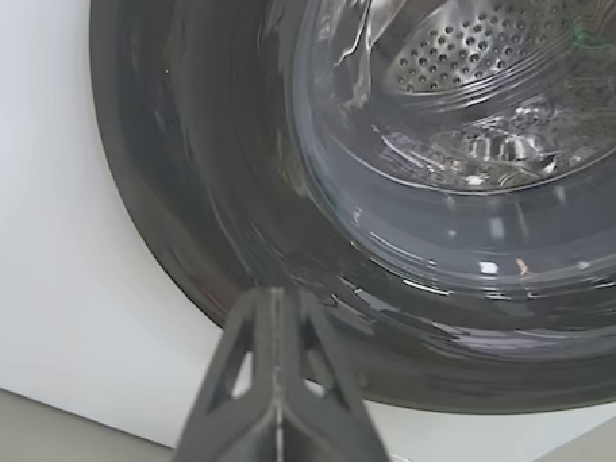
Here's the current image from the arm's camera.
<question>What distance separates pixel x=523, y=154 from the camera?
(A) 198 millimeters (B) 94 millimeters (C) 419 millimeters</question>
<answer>(C) 419 millimeters</answer>
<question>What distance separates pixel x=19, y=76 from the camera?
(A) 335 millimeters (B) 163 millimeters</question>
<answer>(A) 335 millimeters</answer>
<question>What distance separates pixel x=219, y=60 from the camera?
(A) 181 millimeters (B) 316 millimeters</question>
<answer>(B) 316 millimeters</answer>
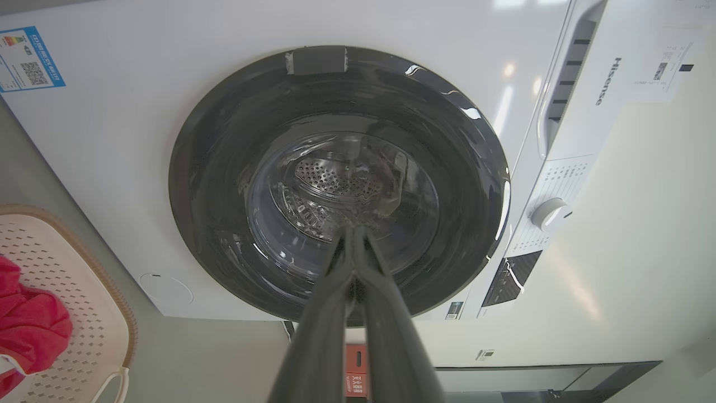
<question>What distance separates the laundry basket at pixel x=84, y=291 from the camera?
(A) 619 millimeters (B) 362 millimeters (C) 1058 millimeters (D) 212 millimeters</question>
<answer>(B) 362 millimeters</answer>
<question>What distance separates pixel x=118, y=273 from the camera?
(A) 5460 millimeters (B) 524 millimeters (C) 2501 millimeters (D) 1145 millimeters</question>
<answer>(B) 524 millimeters</answer>
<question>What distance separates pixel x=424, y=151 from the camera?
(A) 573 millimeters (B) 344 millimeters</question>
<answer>(B) 344 millimeters</answer>
